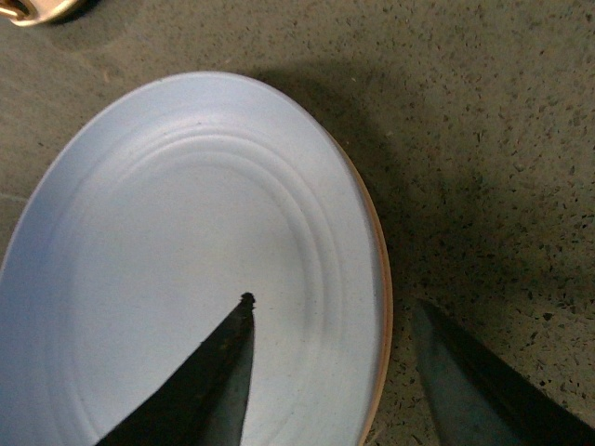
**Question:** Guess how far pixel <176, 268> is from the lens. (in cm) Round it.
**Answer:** 19 cm

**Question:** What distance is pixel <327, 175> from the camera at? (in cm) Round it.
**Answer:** 15 cm

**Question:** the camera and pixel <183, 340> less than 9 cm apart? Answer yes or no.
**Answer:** no

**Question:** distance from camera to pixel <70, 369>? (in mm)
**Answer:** 196 mm

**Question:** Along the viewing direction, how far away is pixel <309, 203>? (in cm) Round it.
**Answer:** 16 cm

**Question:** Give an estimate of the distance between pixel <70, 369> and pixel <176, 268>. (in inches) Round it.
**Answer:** 3 in

